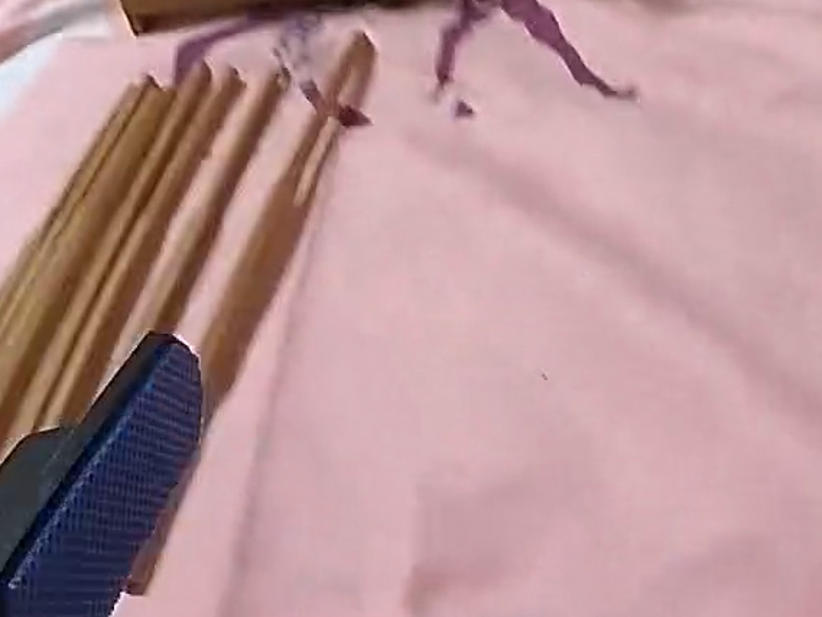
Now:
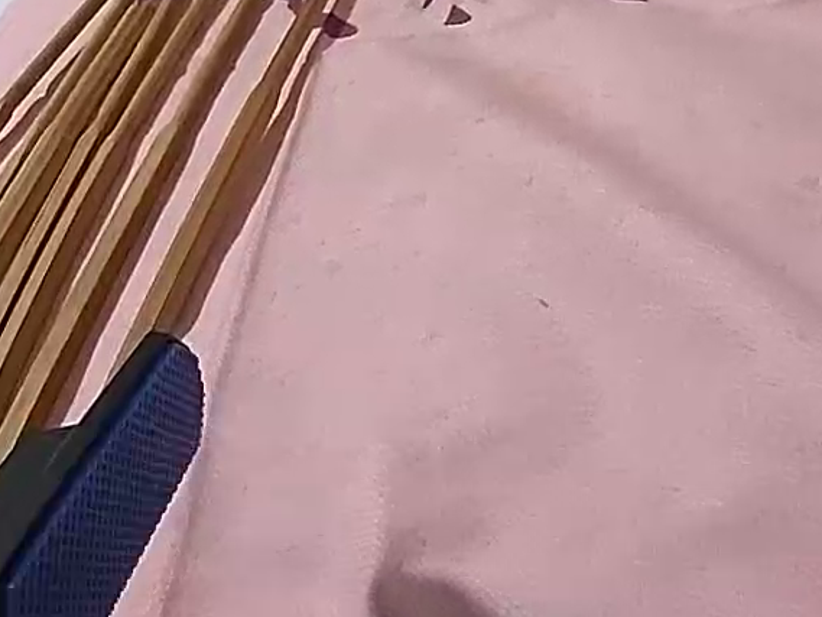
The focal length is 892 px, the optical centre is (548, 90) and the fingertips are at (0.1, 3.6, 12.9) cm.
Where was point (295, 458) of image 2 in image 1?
[331, 505]
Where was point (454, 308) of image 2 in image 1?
[469, 376]
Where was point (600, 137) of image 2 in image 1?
[596, 226]
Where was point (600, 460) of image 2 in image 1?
[603, 507]
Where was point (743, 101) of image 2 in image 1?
[724, 193]
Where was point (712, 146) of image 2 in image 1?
[697, 234]
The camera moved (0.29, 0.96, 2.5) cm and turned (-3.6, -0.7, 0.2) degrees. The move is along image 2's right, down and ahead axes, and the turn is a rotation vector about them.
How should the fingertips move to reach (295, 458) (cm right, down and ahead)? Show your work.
Match in image 1: (331, 505)
Lens distortion: significant, but it mostly cancels in the depth
Corrected for the turn = (331, 505) rotated by (3.6, 0.7, -0.2) degrees = (349, 438)
Parallax in x = 349 - 295 = 54 px
Pixels from centre = 349 - 548 = -199 px
Depth = (focal length * move right - pixels from centre * move ahead) / parallax = (892 * 0.29 - (-199) * 2.5) / 54 = (258.68 - (-497.5)) / 54 = 756.18 / 54 = 14.0 cm
Right of the camera: about -4.4 cm
Down from the camera: about 6.3 cm
From the fingertips = (right, down, depth) - fingertips = (-4.4, 6.3, 14.0) - (0.1, 3.6, 12.9) = (-4.5, 2.7, 1.1) cm
Between the fingers? no
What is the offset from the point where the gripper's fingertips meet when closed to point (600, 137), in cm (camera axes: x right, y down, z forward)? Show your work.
Match in image 1: (596, 226)
Lens distortion: small
Corrected for the turn = (596, 226) rotated by (3.6, 0.7, -0.2) degrees = (607, 169)
Parallax in y = 169 - 137 = 32 px
Pixels from centre = 169 - 90 = 79 px
Depth = (focal length * move down - pixels from centre * move ahead) / parallax = (892 * 0.96 - 79 * 2.5) / 32 = (856.32 - 197.5) / 32 = 658.82 / 32 = 20.6 cm
Right of the camera = (x - centre x) * depth / focal length = (600 - 548) * 20.6 / 892 = 1.2 cm
Down from the camera = (y - centre y) * depth / focal length = (137 - 90) * 20.6 / 892 = 1.1 cm
From the fingertips = (right, down, depth) - fingertips = (1.2, 1.1, 20.6) - (0.1, 3.6, 12.9) = (1.1, -2.5, 7.7) cm
Between the fingers? no
